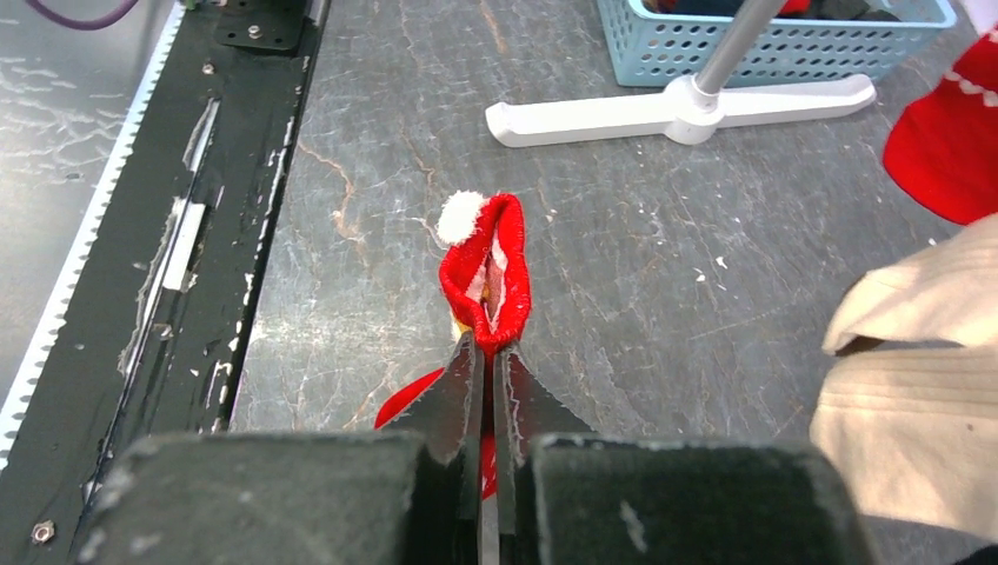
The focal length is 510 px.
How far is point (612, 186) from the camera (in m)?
0.43
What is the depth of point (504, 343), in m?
0.13
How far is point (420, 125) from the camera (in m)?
0.43
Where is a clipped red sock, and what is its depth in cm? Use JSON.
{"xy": [940, 152], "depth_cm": 25.6}
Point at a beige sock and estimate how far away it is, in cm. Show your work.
Location: (905, 417)
Endpoints: (904, 350), (904, 519)
Size in pixels = 519 - 350 = 169 px
Physical size ≈ 7.3 cm
Distance from the camera = focal length · physical size / size in pixels = 510 · 7.3 / 169 = 22.0 cm
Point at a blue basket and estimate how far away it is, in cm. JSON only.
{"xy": [805, 50], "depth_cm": 44.3}
